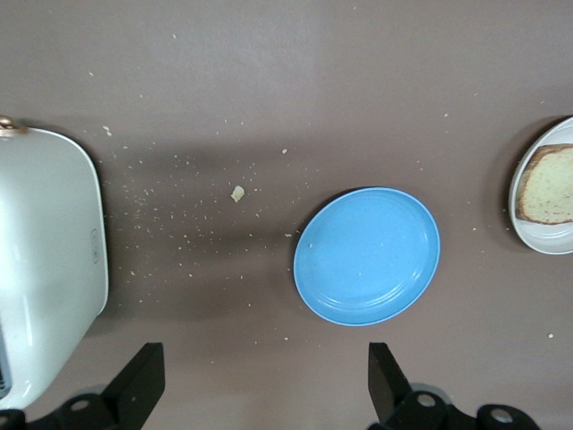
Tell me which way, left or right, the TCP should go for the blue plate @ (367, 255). right
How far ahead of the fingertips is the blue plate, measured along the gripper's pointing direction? roughly 0.306 metres
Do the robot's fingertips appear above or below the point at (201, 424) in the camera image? above
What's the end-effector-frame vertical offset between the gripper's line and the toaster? 0.038 metres up
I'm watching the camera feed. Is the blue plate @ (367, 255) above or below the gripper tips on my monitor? above
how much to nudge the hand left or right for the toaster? 0.186 metres left
